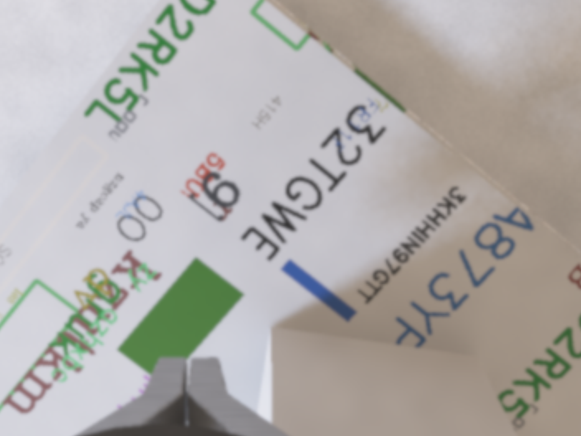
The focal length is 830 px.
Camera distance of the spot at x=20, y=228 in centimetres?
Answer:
21.1 centimeters
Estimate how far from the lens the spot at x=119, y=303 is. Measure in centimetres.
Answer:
21.8 centimeters
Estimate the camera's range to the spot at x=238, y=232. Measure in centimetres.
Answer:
21.3 centimeters
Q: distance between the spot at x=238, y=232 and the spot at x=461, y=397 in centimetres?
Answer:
6.6 centimeters
